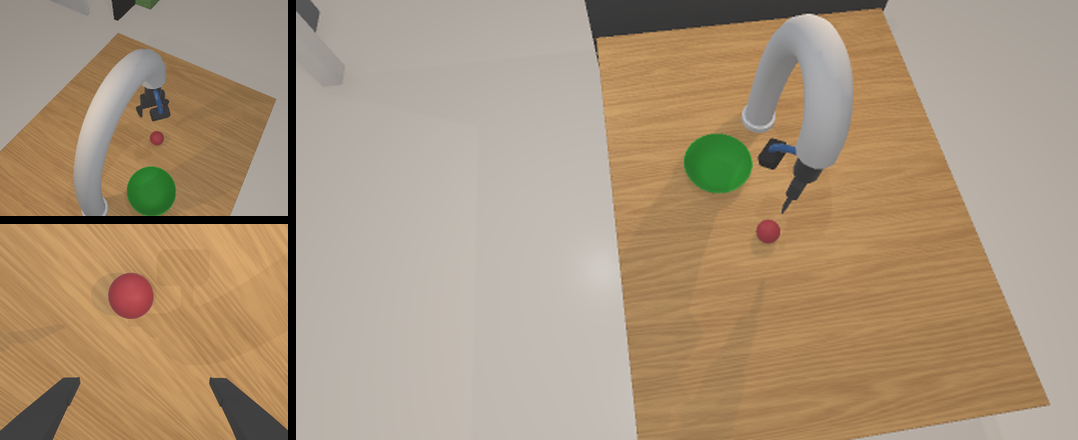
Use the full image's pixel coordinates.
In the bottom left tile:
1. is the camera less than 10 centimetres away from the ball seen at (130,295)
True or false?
False.
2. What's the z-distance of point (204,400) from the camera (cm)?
34.9 centimetres.
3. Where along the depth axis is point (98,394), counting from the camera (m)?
0.346 metres.
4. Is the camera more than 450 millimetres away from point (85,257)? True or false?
False.
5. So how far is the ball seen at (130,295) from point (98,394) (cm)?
19.4 centimetres.
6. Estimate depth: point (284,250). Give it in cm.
26.8 centimetres.
